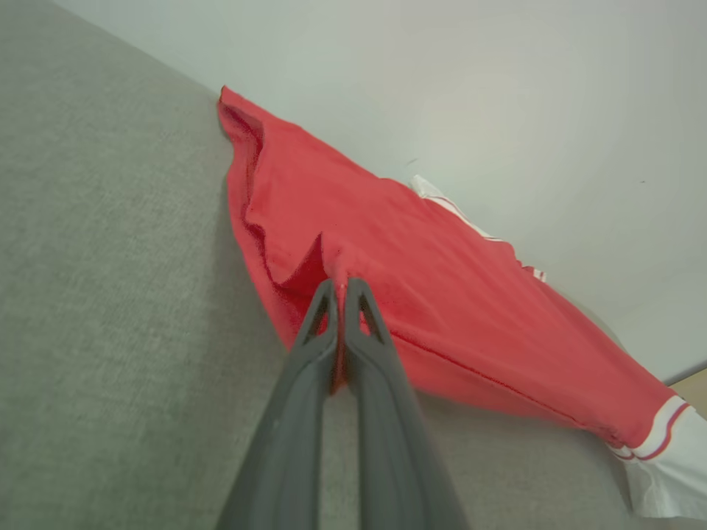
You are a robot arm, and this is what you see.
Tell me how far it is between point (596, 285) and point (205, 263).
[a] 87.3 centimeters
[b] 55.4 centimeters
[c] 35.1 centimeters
a

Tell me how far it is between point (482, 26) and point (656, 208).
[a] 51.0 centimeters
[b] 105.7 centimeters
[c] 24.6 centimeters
a

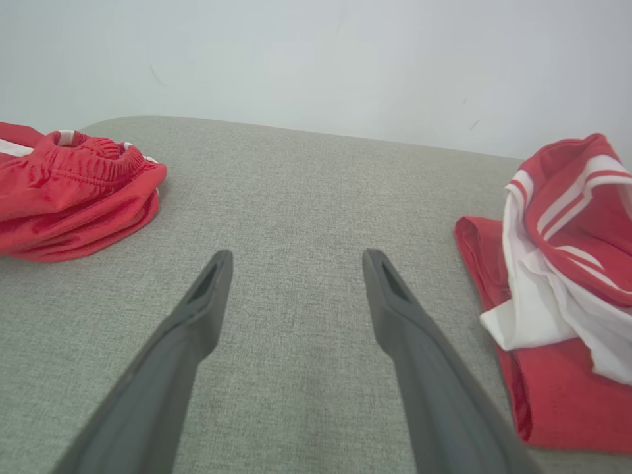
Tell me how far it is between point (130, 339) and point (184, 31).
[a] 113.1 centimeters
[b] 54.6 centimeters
b

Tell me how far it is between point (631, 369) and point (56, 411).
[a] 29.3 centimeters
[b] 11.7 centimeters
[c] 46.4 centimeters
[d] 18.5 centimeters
a

